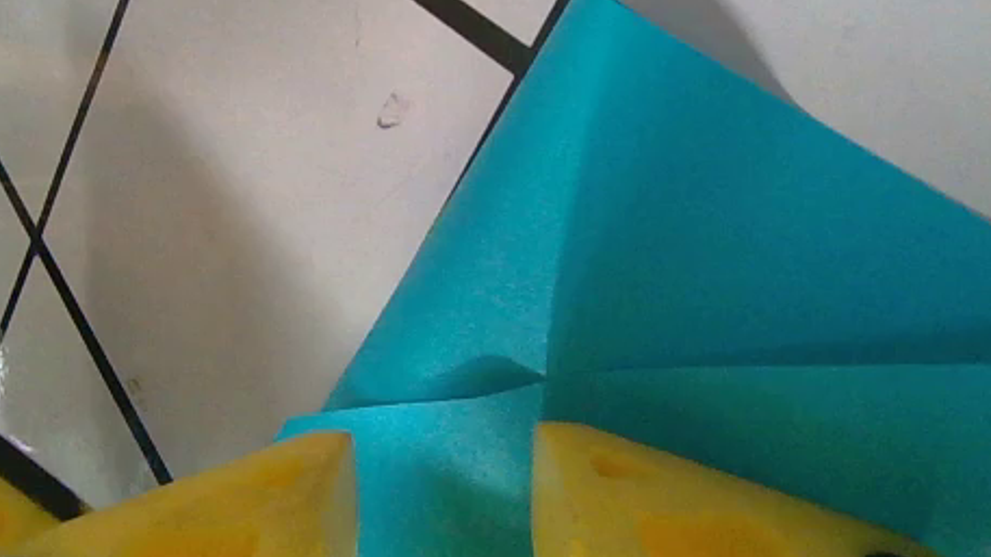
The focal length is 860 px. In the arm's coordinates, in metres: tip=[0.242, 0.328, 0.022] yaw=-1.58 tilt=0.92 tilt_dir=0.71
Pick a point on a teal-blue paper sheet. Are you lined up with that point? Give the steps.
Teal-blue paper sheet: pixel (668, 265)
Where the gripper would land, going straight down: (475, 465)
Offset right in the image ≈ 0.024 m
Offset up in the image ≈ 0.021 m
Image right, in the arm's axes = (cos(yaw), sin(yaw)) = (cos(-1.58), sin(-1.58)) = (-0.009, -1.000)
Image up, in the arm's axes = (-sin(yaw), cos(yaw)) = (1.000, -0.009)
Move = offset right × image right + offset up × image up = 0.024 × (-0.009, -1.000) + 0.021 × (1.000, -0.009) = (0.021, -0.024) m
Goal = tip + move = (0.242, 0.328) + (0.021, -0.024) = (0.263, 0.304) m
Length of the move = √(0.021² + (-0.024)²) = 0.032 m
Lined up (within 0.02 m)? 0.032 ≥ 0.02, so no
